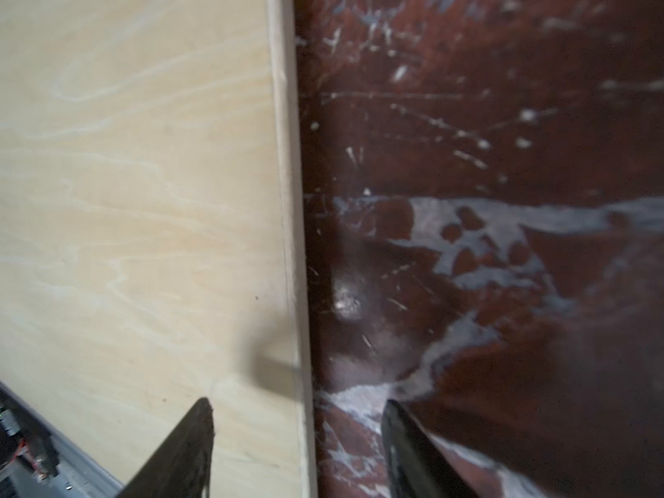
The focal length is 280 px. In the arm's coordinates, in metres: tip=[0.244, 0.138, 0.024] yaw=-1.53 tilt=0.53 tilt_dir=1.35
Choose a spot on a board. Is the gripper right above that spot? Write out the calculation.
Board: pixel (102, 156)
Going straight down, the gripper lands at: (306, 394)
Offset right in the image ~ -0.084 m
Offset up in the image ~ 0.075 m
Image right, in the arm's axes = (cos(yaw), sin(yaw)) = (cos(-1.53), sin(-1.53)) = (0.041, -0.999)
Image up, in the arm's axes = (-sin(yaw), cos(yaw)) = (0.999, 0.041)
Move = offset right * image right + offset up * image up = -0.084 * (0.041, -0.999) + 0.075 * (0.999, 0.041) = (0.071, 0.087) m
New position = tip + move = (0.244, 0.138) + (0.071, 0.087) = (0.315, 0.225) m
Distance to move = sqrt(0.071**2 + 0.087**2) = 0.112 m
Lined up (within 0.02 m)? 0.112 >= 0.02, so no
